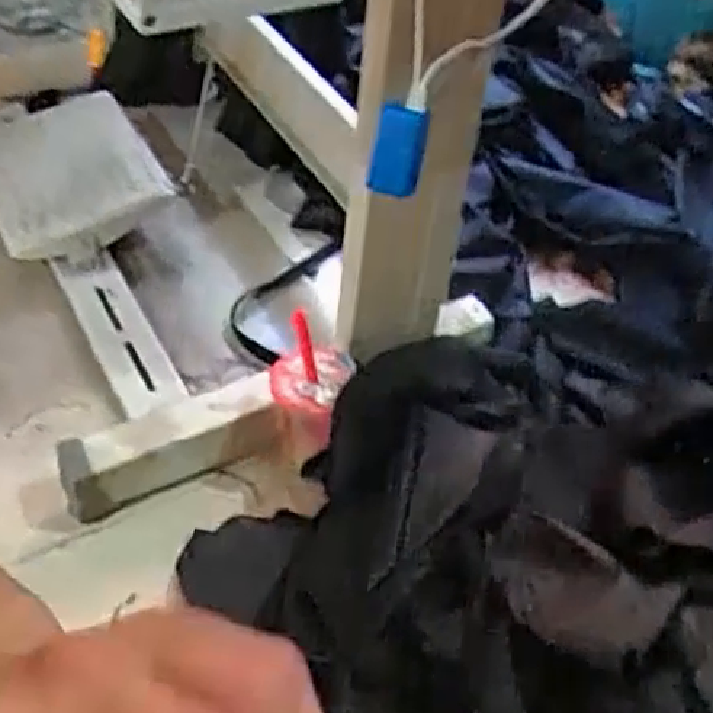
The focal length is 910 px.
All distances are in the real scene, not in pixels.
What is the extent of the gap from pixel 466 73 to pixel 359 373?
1.011 feet

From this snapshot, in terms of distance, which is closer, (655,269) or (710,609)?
(710,609)

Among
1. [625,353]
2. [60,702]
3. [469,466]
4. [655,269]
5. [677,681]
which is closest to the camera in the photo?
[60,702]

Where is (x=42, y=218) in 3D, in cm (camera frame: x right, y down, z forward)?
(-40.7, -18.0, 118.0)

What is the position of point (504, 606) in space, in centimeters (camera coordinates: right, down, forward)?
(10.9, 18.2, 68.4)

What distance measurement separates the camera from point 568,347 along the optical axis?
1.089 metres

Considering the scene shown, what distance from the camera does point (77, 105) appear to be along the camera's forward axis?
1371 mm

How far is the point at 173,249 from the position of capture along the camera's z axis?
1.204 m

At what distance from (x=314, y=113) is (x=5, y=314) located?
0.445m

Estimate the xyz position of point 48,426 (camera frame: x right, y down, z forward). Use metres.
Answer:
(-0.346, 0.077, 1.044)

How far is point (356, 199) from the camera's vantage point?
114.9 cm

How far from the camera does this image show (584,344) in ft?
3.603

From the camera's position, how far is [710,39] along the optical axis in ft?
5.571

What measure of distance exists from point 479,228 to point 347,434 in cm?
44.7

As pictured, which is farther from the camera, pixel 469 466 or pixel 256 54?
pixel 256 54

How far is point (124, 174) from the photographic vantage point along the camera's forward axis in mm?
1289

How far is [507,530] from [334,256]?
573mm

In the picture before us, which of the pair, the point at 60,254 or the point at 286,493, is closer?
the point at 286,493

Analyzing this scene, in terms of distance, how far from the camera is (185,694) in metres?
0.218

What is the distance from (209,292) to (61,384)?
22.2 cm

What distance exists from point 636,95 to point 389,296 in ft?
2.266

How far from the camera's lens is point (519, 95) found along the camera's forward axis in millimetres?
1373

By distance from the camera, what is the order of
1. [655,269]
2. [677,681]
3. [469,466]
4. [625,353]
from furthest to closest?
[655,269]
[625,353]
[469,466]
[677,681]
